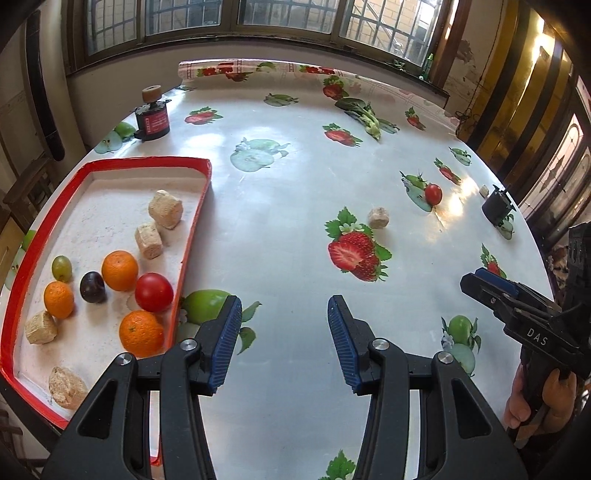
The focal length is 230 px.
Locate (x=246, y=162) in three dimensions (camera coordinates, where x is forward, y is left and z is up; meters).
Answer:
(0.296, 0.051, 0.109)

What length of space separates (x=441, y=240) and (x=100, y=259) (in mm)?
418

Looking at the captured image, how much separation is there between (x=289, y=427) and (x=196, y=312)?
0.389 ft

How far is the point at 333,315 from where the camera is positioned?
0.345ft

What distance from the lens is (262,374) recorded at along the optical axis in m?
0.152

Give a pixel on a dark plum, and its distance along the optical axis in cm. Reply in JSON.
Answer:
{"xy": [92, 287], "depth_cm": 14.0}

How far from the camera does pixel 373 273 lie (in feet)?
0.719

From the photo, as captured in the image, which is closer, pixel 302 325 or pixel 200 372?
pixel 200 372

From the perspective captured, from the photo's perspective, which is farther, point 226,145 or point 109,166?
point 226,145

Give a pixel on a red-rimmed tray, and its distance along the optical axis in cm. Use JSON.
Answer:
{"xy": [198, 207], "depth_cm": 20.0}

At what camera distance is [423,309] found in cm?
20.0

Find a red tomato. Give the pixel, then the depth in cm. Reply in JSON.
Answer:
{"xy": [153, 292], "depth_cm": 14.7}

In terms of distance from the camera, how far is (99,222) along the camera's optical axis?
199 millimetres

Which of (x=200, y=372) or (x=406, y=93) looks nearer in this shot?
(x=200, y=372)

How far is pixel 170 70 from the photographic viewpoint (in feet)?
3.276

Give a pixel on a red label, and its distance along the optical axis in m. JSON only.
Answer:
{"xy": [152, 124], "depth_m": 0.293}

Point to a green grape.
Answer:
(62, 268)

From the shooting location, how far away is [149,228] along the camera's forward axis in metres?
0.183

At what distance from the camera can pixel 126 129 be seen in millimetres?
303

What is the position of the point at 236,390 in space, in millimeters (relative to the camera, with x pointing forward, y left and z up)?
(141, 36, -110)

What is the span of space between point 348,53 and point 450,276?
128.8cm

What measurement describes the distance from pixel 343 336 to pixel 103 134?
7.216 feet
